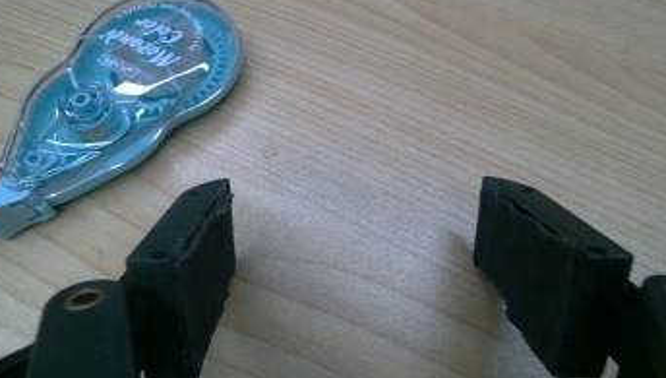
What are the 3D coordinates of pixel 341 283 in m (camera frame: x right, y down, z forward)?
(0.002, 0.023, 0.105)

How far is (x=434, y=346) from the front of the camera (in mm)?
99

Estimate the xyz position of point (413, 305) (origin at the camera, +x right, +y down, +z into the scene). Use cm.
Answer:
(1.9, 2.8, 10.3)

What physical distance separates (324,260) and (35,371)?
0.069m

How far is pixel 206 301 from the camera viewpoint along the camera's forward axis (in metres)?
0.073

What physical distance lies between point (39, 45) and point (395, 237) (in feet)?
0.458

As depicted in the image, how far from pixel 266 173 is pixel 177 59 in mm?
45

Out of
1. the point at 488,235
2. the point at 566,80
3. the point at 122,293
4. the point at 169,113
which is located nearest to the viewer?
the point at 122,293

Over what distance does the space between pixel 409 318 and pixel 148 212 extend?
73mm

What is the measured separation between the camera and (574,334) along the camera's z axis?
0.067 m

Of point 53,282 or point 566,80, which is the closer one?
point 53,282

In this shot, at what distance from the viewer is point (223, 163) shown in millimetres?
121

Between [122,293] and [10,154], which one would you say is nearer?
[122,293]

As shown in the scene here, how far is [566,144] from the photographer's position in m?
0.129

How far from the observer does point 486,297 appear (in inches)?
4.13

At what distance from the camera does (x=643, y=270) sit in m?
0.110

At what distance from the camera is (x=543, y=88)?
0.457 ft

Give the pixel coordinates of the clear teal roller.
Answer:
(119, 97)
